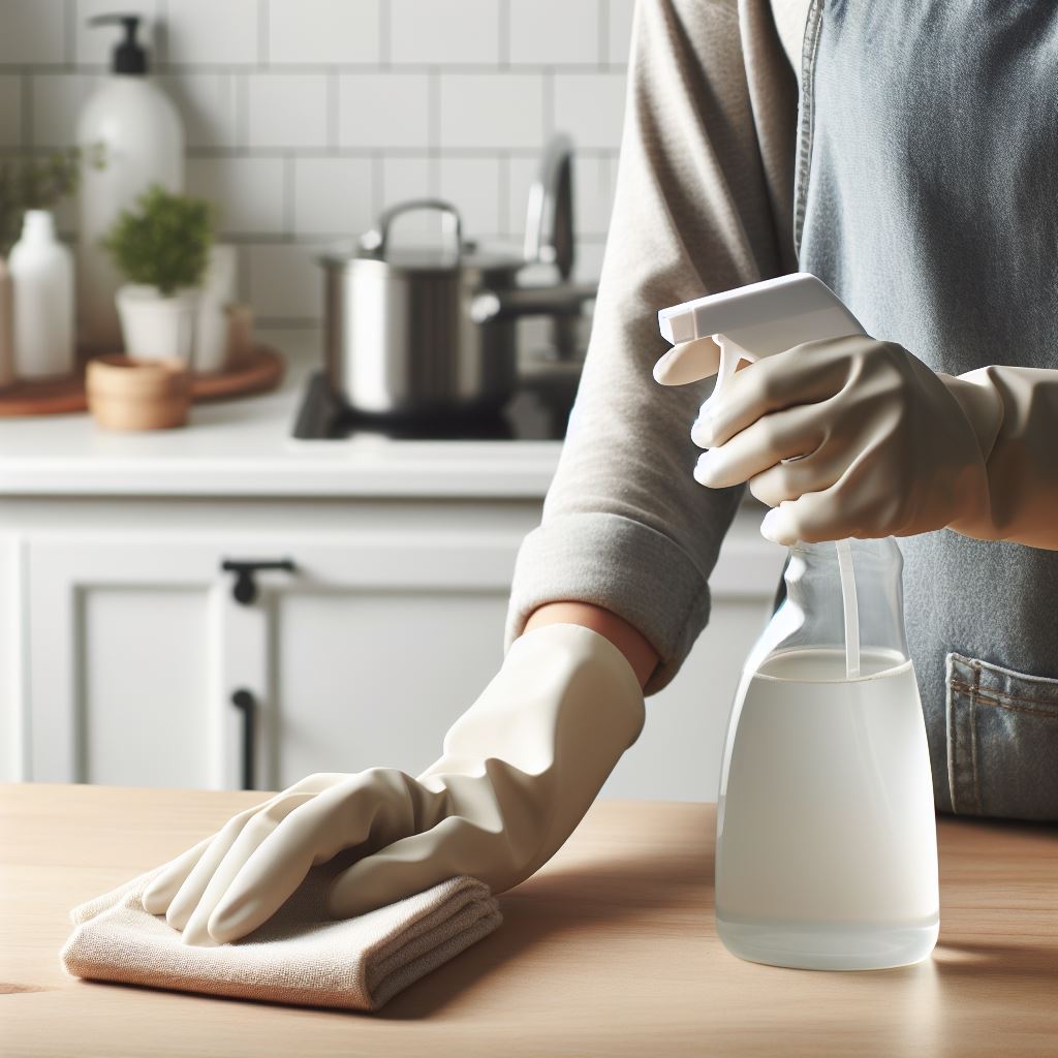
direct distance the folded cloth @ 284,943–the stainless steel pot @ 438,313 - 120 centimeters
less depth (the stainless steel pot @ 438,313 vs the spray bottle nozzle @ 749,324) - the spray bottle nozzle
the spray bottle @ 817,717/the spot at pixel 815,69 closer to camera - the spray bottle @ 817,717
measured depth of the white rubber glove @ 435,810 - 97 centimeters
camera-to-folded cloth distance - 90 centimeters
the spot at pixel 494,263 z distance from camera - 205 centimeters
